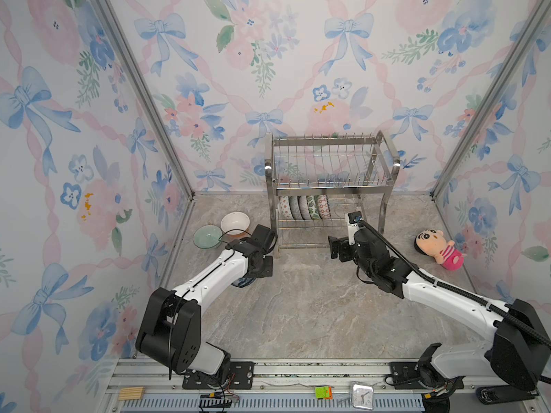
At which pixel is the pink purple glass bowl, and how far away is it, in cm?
(304, 210), 102.3 cm
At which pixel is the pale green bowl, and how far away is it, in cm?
(206, 235), 102.8 cm
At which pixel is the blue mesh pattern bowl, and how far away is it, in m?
(323, 207), 1.024 m
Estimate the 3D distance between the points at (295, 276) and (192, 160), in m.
0.677
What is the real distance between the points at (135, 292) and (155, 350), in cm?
51.0
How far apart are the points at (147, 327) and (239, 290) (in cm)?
48.7
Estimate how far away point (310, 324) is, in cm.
85.3
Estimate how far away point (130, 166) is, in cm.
84.1
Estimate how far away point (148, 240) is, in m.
0.936
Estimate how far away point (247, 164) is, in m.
1.143
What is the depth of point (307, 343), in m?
0.816
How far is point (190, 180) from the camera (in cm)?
121.8
